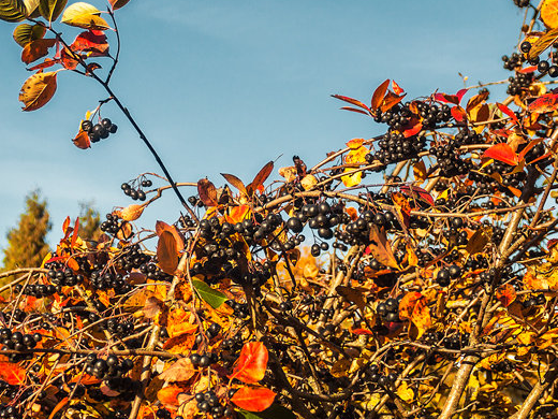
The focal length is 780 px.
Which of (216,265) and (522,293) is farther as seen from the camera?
(522,293)

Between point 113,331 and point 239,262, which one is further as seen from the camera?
point 113,331

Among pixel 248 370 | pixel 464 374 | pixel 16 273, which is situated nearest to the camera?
pixel 248 370

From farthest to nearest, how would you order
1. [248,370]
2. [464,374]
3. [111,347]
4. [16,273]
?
1. [464,374]
2. [16,273]
3. [111,347]
4. [248,370]

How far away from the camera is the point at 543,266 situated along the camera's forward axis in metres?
3.94

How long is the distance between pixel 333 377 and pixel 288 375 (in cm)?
130

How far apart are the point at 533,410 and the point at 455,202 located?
4.33 ft

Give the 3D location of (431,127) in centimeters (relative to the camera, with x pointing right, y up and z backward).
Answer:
(63, 33, -315)

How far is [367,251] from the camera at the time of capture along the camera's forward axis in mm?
4124

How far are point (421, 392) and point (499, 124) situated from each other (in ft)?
7.44

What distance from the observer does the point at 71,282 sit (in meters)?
3.31

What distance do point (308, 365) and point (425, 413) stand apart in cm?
176

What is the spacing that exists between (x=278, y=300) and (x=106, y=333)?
41.9 inches

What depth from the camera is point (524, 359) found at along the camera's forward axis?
4339mm

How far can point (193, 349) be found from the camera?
2.31 m

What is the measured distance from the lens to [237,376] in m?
1.99

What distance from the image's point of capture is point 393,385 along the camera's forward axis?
3510mm

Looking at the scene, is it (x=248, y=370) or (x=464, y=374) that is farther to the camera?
(x=464, y=374)

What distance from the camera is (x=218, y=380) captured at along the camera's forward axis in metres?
2.05

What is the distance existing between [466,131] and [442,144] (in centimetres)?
12

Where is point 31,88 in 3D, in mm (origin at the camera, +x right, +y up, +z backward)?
(-680, 330, -2335)

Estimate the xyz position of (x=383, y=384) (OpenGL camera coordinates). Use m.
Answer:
(0.49, -0.81, -3.53)

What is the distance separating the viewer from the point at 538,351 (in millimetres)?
4065
